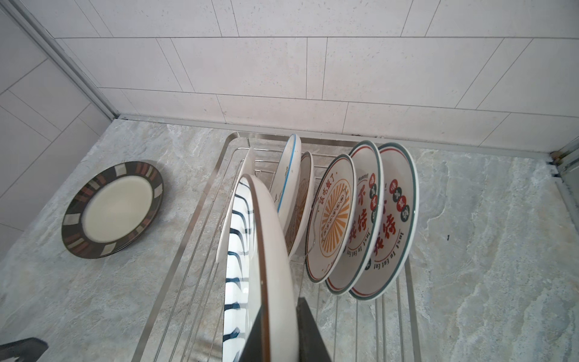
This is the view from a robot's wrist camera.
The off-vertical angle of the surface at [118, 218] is 89 degrees.
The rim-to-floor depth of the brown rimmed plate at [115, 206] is 1.6 centimetres.
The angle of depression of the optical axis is 56 degrees.
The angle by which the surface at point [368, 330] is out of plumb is 88 degrees.
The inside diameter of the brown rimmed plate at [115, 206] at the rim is 20.1 centimetres.
